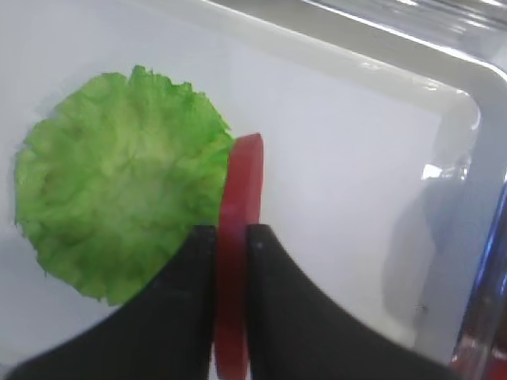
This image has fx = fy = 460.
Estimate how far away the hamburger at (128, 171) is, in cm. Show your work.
Physical span ≈ 11.5 cm
Edge pixels: (35, 252), (210, 101)
Span in the image = √((210 - 35)² + (252 - 101)²) = 231 px
Depth = focal length · physical span / span in the image = 460 · 11.5 / 231 = 22.9 cm
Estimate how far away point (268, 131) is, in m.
0.27
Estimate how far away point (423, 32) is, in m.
0.25
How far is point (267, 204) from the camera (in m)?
0.26
